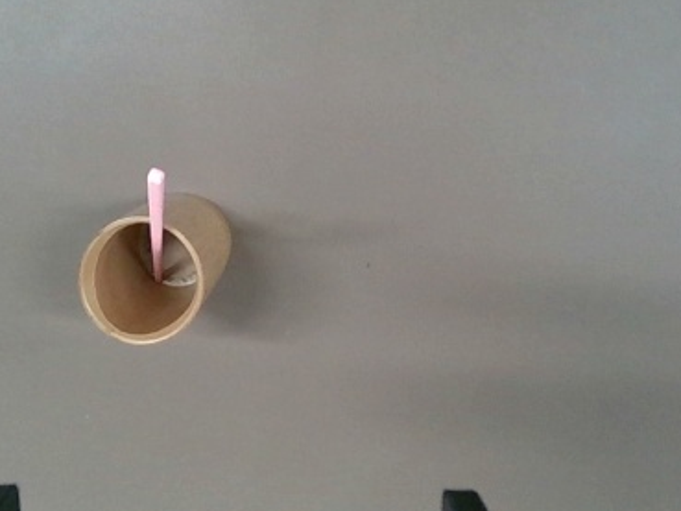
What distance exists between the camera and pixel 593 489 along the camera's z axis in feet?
2.008

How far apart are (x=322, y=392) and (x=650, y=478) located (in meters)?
0.281

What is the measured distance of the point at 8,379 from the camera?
583mm

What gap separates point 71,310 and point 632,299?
1.470 feet

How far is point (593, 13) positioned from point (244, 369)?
379 mm

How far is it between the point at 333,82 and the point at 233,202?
0.119m

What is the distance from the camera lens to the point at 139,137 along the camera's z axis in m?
0.540

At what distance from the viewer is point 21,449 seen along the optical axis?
598 millimetres

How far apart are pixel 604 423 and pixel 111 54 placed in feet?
1.602

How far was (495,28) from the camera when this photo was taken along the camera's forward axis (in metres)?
0.527

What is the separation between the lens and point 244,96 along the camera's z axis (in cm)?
53.5

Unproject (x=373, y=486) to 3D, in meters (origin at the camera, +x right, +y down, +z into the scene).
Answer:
(0.027, 0.195, 0.609)

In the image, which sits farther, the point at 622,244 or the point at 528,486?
the point at 528,486

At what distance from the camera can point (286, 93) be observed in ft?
1.755

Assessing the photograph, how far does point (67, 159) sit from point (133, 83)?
0.080 m

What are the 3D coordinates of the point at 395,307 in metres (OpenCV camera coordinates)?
(0.043, 0.041, 0.574)

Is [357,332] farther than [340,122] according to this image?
Yes

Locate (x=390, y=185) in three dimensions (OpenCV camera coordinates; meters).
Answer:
(0.037, -0.054, 0.552)

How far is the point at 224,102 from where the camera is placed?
53.5 centimetres

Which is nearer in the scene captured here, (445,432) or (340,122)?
(340,122)

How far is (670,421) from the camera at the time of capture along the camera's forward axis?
1.966 feet
